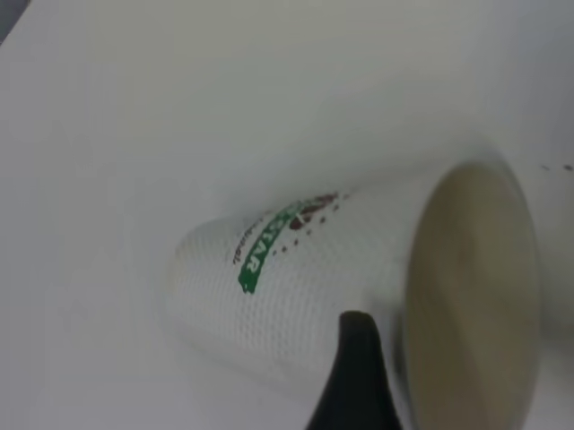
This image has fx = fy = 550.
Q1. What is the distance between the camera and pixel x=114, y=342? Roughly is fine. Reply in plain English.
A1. Pixel x=114, y=342 is at a depth of 36 centimetres.

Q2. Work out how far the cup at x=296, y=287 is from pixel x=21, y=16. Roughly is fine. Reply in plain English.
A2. The distance from the cup at x=296, y=287 to pixel x=21, y=16 is 34 centimetres.

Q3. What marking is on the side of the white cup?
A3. It has a green band with white lettering, with reddish-brown marks beside it.

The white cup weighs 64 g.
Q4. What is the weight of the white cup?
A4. 64 g

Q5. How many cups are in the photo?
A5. There is one cup.

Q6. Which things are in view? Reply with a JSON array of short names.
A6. ["white cup", "black gripper finger", "pale surface"]

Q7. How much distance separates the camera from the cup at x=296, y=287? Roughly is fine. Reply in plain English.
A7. The cup at x=296, y=287 sits 17 centimetres from the camera.

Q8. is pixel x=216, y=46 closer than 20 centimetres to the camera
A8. No.

